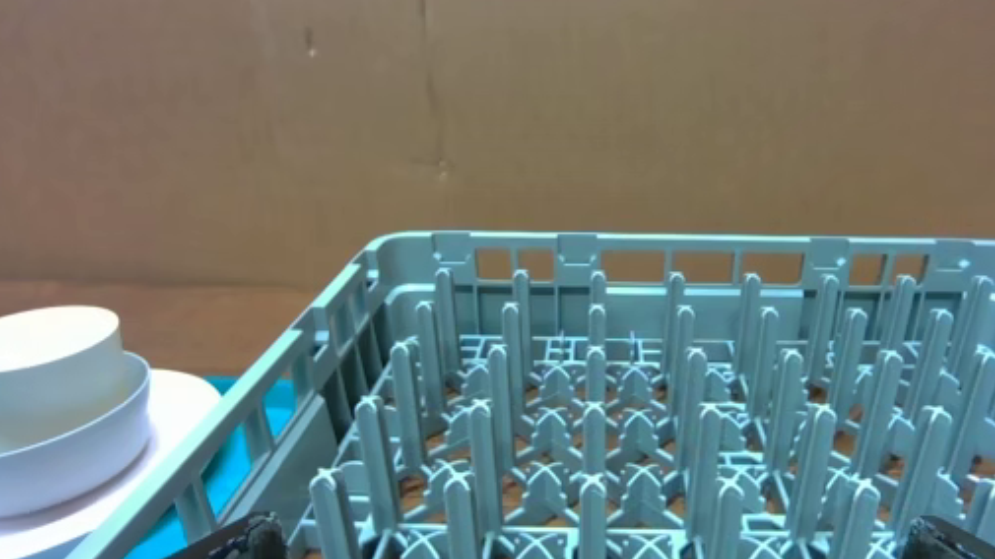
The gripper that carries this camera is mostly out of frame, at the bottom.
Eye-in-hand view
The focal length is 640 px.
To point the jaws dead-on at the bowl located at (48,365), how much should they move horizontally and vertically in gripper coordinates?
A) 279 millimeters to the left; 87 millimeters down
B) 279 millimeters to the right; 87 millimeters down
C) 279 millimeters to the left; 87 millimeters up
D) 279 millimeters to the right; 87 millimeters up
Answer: A) 279 millimeters to the left; 87 millimeters down
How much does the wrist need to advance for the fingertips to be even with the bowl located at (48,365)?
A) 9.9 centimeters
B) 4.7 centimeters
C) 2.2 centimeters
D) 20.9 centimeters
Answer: D) 20.9 centimeters
